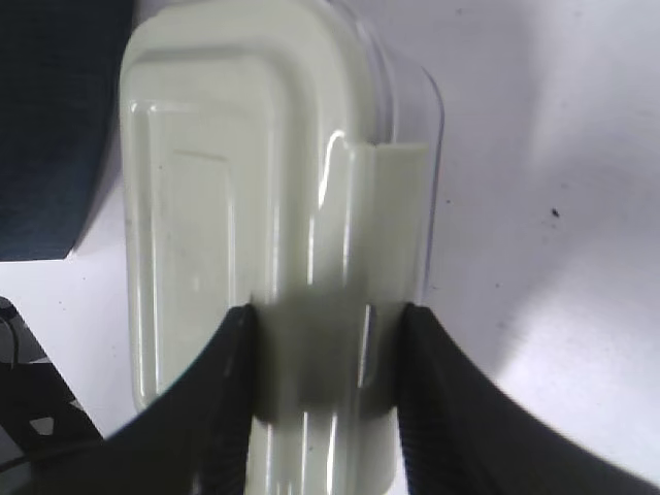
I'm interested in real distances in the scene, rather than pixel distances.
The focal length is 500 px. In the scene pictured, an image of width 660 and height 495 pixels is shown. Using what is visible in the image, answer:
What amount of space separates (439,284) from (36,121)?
18.8 cm

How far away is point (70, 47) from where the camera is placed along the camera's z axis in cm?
22.0

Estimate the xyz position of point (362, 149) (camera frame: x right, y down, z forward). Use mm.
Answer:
(6, -15, 93)

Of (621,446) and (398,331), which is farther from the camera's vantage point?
(621,446)

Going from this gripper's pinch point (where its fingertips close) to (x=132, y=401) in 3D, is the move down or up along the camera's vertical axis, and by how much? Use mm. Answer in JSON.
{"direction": "down", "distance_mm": 77}

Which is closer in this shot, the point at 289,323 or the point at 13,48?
the point at 289,323

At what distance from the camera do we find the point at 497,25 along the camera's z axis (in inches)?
5.38

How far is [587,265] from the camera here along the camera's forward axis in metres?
0.132

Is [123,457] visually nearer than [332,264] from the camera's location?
Yes

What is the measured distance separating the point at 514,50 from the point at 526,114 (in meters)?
0.017

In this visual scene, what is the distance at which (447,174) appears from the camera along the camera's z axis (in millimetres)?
153

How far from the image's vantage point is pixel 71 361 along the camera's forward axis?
34.6 cm

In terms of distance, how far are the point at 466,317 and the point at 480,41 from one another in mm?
80

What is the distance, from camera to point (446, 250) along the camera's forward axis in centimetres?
15.7

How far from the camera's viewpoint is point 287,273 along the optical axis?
0.347 ft

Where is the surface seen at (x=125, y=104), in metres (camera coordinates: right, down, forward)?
(-0.058, -0.035, 0.143)

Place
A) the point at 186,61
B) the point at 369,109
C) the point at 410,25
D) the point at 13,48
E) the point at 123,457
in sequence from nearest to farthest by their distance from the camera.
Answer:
the point at 123,457 → the point at 369,109 → the point at 186,61 → the point at 410,25 → the point at 13,48

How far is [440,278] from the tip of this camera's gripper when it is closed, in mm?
54

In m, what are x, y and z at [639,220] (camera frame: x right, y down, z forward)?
(0.074, -0.002, 0.123)

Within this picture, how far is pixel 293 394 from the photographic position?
0.112 metres

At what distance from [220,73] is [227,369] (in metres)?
0.064

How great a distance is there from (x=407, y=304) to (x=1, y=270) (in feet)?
1.325

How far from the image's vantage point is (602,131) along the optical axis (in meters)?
0.125

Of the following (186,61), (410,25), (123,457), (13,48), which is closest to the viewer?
(123,457)

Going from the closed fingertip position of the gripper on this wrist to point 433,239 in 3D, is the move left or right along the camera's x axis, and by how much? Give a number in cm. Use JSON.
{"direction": "right", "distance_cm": 3.3}

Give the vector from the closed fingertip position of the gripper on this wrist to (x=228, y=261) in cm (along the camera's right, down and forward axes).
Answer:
(-2.4, -1.7, 0.2)

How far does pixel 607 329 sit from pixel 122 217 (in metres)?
0.235
